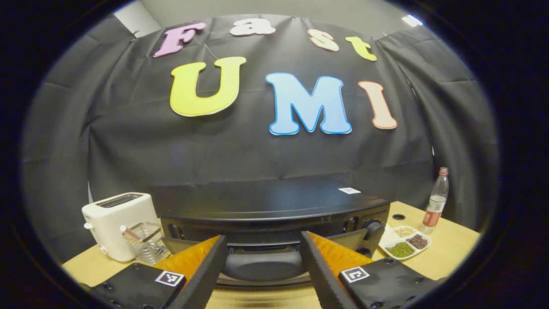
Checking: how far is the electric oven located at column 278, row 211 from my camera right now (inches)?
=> 7.9 inches or so.
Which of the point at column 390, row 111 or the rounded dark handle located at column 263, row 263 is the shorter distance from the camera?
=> Looks like the rounded dark handle located at column 263, row 263.
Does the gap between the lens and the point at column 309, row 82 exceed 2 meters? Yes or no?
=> no
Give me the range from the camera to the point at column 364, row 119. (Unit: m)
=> It's roughly 0.659 meters from the lens.
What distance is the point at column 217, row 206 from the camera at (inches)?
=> Maybe 8.8 inches.
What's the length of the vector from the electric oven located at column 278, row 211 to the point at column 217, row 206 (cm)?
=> It comes to 9.4 centimeters.
